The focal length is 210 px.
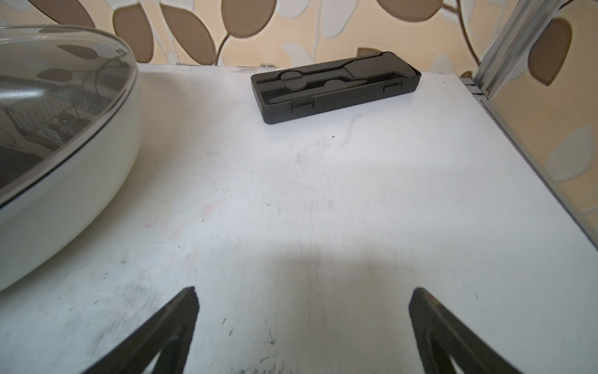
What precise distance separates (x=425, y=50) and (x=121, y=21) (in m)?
0.539

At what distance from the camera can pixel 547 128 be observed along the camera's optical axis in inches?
10.12

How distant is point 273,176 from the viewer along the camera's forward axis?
0.721 ft

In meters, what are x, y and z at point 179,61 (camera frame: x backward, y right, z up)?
(-0.405, -0.237, 0.222)

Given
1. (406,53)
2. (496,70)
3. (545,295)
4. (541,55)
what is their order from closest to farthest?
(545,295) < (541,55) < (496,70) < (406,53)

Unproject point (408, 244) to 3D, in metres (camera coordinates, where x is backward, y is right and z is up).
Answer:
(-0.177, 0.090, -0.047)

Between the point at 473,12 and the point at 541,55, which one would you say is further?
the point at 473,12

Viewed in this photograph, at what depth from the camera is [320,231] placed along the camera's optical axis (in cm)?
18.2

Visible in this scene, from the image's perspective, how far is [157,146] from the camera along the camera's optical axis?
246 mm

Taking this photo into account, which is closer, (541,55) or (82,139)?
(82,139)

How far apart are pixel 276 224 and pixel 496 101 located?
376mm

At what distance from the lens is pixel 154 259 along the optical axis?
167 mm

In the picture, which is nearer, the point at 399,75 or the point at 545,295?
the point at 545,295

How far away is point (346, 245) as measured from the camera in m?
0.176

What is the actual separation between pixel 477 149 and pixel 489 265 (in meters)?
0.147

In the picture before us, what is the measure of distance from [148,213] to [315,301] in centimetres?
16.5

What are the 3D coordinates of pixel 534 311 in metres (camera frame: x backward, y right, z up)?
(-0.148, 0.165, -0.084)

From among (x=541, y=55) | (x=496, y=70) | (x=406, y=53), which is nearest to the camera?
(x=541, y=55)

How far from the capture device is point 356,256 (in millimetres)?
170

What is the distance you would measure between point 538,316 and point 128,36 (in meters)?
0.624

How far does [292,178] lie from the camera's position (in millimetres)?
218

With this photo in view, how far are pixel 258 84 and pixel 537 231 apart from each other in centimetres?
33.9

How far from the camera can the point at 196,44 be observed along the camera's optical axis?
38.6 cm
